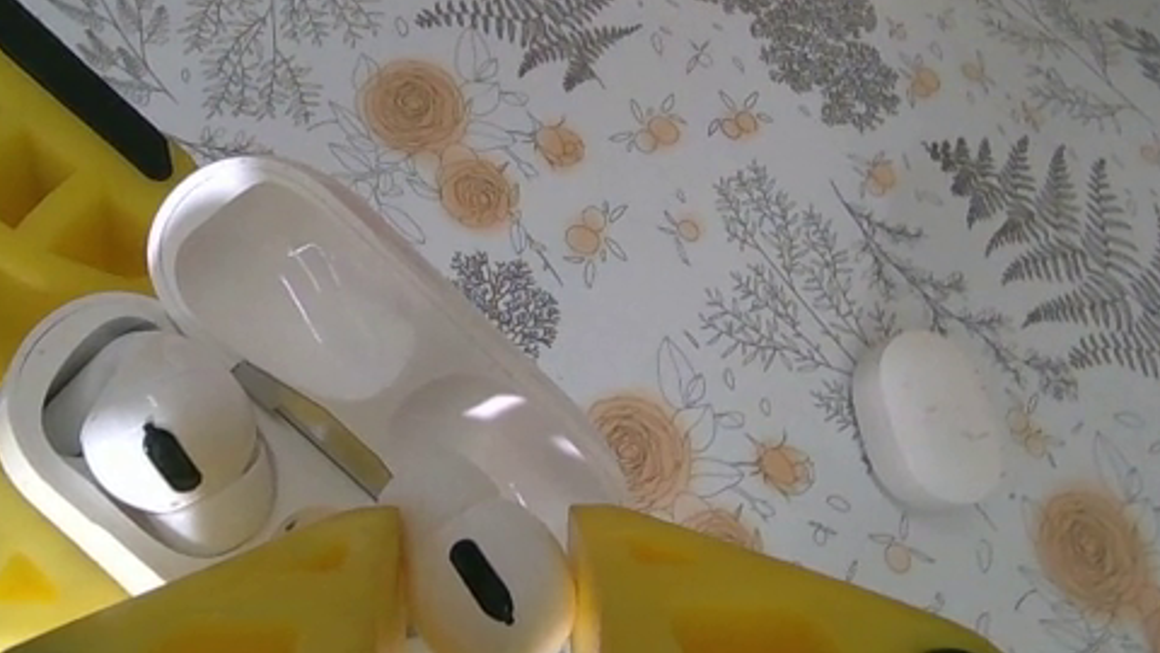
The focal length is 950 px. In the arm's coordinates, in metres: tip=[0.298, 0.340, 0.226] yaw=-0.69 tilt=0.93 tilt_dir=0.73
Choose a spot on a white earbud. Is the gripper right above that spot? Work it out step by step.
White earbud: at (172, 448)
Going straight down, the gripper lands at: (485, 552)
Error right in the picture ≈ -0.031 m
Error up in the picture ≈ 0.007 m
Picture right, in the arm's axes = (cos(yaw), sin(yaw)) = (cos(-0.69), sin(-0.69)) = (0.771, -0.637)
Picture up, in the arm's axes = (-sin(yaw), cos(yaw)) = (0.637, 0.771)
Move = error right * picture right + error up * picture up = -0.031 * (0.771, -0.637) + 0.007 * (0.637, 0.771) = (-0.019, 0.025) m
Target = tip + move = (0.298, 0.340) + (-0.019, 0.025) = (0.279, 0.365) m
Length of the move = sqrt((-0.019)^2 + 0.025^2) = 0.031 m
Lined up (within 0.02 m)? 0.031 >= 0.02, so no
